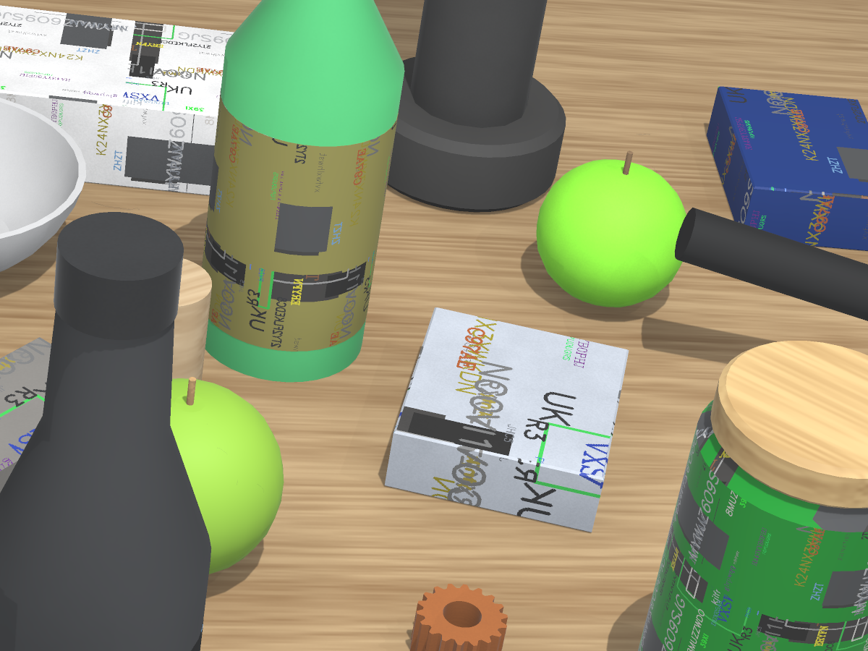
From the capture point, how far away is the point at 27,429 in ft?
2.63

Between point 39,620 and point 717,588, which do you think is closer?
point 39,620

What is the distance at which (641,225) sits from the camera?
95.0 cm

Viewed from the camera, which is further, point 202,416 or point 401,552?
point 401,552

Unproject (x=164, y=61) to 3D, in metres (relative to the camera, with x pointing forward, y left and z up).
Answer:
(1.024, 0.119, 0.117)

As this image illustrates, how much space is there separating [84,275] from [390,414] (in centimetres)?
37.1

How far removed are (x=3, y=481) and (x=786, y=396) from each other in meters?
0.27

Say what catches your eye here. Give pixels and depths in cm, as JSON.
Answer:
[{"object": "box", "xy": [793, 164], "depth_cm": 105.6}]

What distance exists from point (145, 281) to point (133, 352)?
0.81 inches

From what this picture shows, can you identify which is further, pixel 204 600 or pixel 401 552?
pixel 401 552

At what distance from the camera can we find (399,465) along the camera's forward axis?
0.86m

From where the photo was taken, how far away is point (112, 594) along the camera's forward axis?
57.7 cm

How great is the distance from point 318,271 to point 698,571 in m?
0.23

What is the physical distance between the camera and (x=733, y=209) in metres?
1.06

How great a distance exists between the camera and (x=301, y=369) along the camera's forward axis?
2.976 feet

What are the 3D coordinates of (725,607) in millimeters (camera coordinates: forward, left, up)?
(717, -90, -88)

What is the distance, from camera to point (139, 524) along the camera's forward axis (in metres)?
0.57

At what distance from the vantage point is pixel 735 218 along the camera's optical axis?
1061 mm
